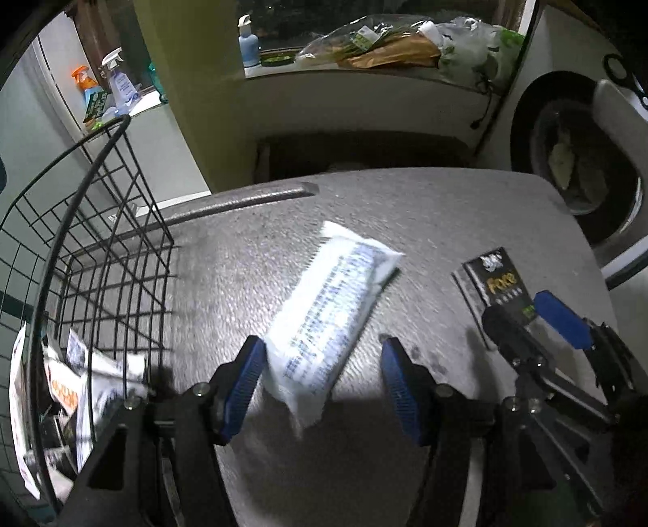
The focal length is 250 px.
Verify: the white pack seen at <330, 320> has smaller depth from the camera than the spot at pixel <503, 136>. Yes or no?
yes
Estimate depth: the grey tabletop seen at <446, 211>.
20.1 centimetres
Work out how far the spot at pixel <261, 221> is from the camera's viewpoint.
19.9 centimetres
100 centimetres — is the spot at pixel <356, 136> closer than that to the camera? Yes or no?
yes
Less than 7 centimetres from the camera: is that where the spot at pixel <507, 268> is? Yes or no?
no
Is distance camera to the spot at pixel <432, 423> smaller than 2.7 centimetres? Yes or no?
no
